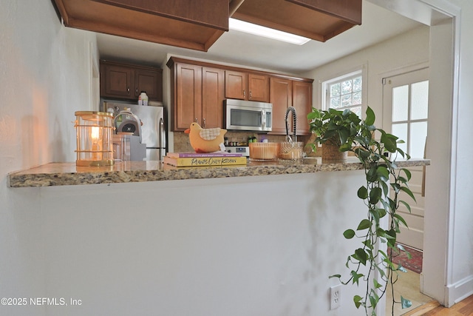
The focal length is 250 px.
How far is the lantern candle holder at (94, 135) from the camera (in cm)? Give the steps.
Edges: (94, 111), (94, 166)
Real size: about 18.1 cm
Size in pixels = 166 - 111 = 55 px
Depth = focal length * real size / size in pixels = 250 * 18.1 / 55 = 82.3 cm
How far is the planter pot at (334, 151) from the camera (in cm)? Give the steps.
Edges: (321, 152), (347, 152)
Real size: about 13.1 cm
Size in pixels = 347 - 321 = 26 px
Depth = focal length * real size / size in pixels = 250 * 13.1 / 26 = 126.0 cm
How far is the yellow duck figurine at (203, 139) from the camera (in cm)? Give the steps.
Edges: (184, 131), (227, 131)
Real size: about 15.6 cm
Size in pixels = 227 - 184 = 43 px
Depth = focal length * real size / size in pixels = 250 * 15.6 / 43 = 90.7 cm
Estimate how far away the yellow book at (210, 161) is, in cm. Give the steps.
Edges: (163, 162), (247, 162)
Real size: about 27.1 cm
Size in pixels = 247 - 163 = 84 px
Depth = focal length * real size / size in pixels = 250 * 27.1 / 84 = 80.7 cm
